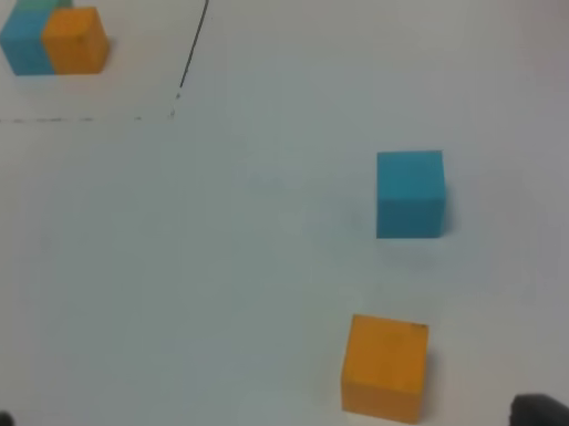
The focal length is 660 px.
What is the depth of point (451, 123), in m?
0.50
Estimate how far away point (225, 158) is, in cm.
51.5
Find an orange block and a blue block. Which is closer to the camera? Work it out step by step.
Orange block: at (384, 360), depth ≈ 34.8 cm
Blue block: at (412, 194), depth ≈ 40.9 cm
Depths: 34.8 < 40.9
Closer: orange block
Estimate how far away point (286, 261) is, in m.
0.45
